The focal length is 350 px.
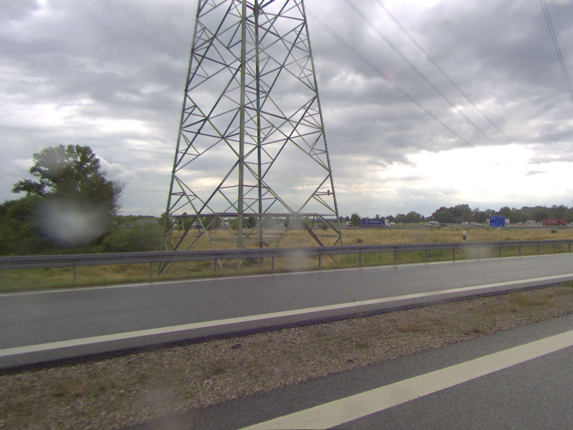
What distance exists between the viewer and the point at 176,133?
90.2 feet

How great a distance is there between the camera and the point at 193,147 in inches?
1128

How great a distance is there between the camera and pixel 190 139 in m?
25.9

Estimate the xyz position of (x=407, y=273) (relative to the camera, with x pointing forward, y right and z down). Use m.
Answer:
(10.43, 3.66, 1.69)

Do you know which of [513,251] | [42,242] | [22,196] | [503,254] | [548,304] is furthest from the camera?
[22,196]

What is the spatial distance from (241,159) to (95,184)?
33.3m

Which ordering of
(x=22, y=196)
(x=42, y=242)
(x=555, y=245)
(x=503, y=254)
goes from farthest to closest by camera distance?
(x=22, y=196) > (x=42, y=242) > (x=555, y=245) > (x=503, y=254)

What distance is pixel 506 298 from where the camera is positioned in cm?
672

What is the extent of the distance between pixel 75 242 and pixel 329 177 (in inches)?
1292

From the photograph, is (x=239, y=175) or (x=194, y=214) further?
(x=194, y=214)

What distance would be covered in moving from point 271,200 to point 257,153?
4.45 m

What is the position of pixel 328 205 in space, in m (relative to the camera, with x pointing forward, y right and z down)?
(26.88, 3.27, -0.74)

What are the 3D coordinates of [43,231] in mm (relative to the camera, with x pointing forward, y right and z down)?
(42724, -28039, 1850)

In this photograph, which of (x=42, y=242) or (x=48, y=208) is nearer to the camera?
(x=42, y=242)

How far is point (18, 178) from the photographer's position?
8010 centimetres

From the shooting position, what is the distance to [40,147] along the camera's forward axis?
8347 centimetres

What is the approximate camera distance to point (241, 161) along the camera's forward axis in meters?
21.6

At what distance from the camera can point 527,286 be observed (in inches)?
317

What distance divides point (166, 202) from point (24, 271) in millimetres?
10156

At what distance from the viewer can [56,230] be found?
4340 cm

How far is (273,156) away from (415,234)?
37.7 metres

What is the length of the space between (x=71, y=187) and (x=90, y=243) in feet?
37.0

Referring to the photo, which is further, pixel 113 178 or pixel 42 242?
pixel 113 178
